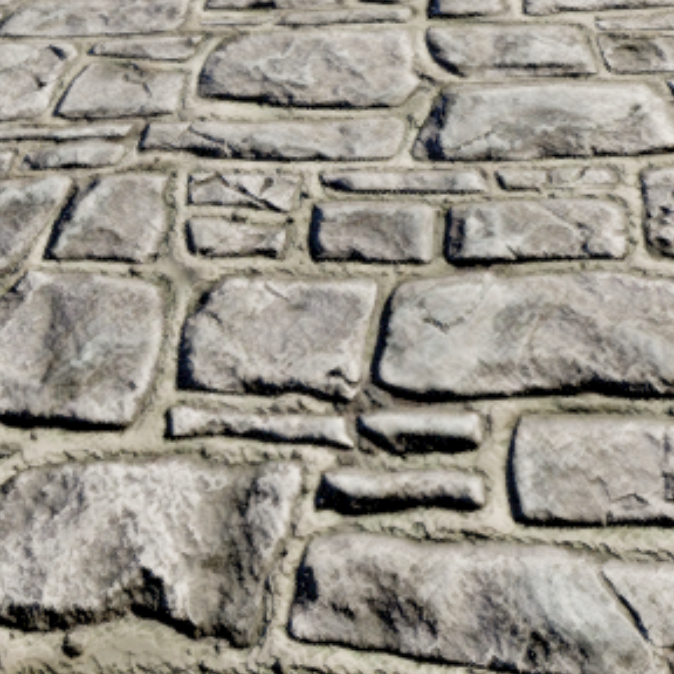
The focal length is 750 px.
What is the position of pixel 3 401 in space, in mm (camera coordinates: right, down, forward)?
(-930, 161, 2160)

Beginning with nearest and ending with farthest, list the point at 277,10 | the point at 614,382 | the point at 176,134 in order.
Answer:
1. the point at 614,382
2. the point at 176,134
3. the point at 277,10

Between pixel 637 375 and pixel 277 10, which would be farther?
pixel 277 10

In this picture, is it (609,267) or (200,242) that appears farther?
(200,242)

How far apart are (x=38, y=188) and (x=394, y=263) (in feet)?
4.44

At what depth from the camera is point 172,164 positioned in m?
2.65

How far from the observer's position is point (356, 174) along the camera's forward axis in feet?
8.23

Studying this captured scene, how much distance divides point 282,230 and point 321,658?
1.22 m

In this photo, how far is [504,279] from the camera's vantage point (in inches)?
86.1

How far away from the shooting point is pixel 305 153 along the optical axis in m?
2.60

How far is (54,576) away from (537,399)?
123cm

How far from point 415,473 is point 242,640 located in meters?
0.52

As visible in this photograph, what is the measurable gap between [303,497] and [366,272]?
27.4 inches

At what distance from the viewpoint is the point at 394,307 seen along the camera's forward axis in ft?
7.15

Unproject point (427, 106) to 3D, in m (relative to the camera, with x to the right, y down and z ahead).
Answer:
(0.34, -0.86, 2.67)

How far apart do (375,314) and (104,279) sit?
2.88ft

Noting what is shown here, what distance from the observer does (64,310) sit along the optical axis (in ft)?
7.61

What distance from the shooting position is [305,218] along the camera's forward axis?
2.42m

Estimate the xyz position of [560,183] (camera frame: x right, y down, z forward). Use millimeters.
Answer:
(725, -505, 2375)

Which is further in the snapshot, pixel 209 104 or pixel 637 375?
pixel 209 104

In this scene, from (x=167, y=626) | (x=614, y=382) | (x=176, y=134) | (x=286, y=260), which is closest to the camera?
(x=167, y=626)

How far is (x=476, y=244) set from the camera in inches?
89.6

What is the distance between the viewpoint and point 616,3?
114 inches
